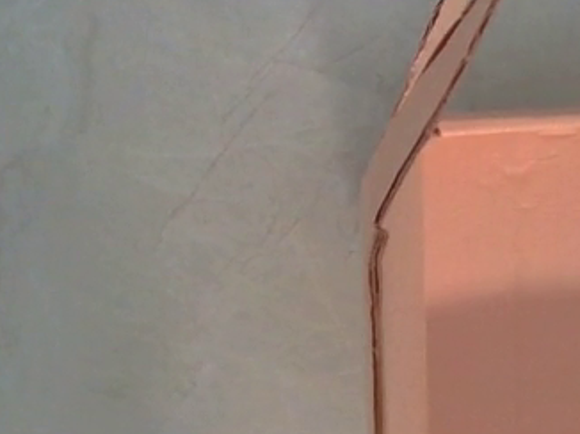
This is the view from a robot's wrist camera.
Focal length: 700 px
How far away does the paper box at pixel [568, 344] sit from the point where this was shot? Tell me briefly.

That's 25.4 centimetres.

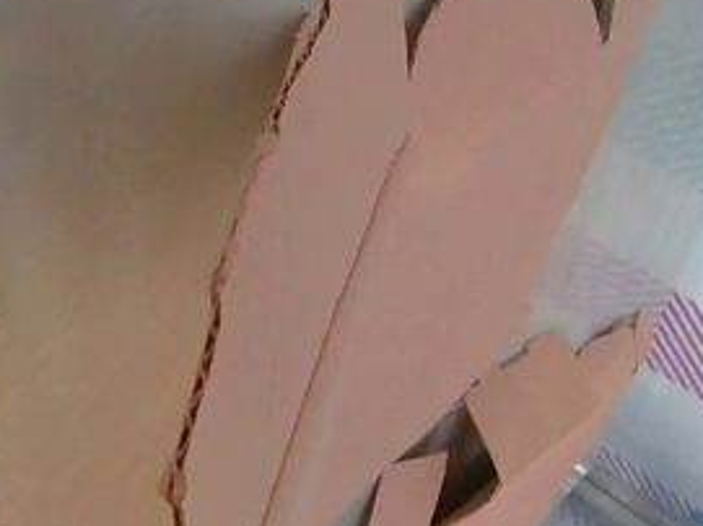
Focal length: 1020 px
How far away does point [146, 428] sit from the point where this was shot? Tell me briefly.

That's 22.4 centimetres.

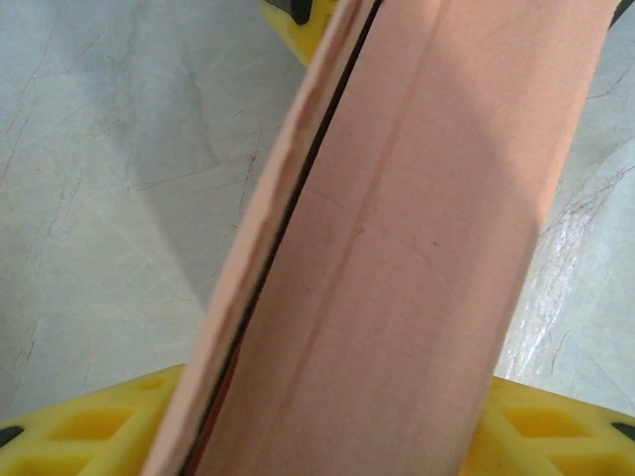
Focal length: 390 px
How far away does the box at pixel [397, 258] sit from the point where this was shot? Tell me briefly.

That's 6.7 centimetres.

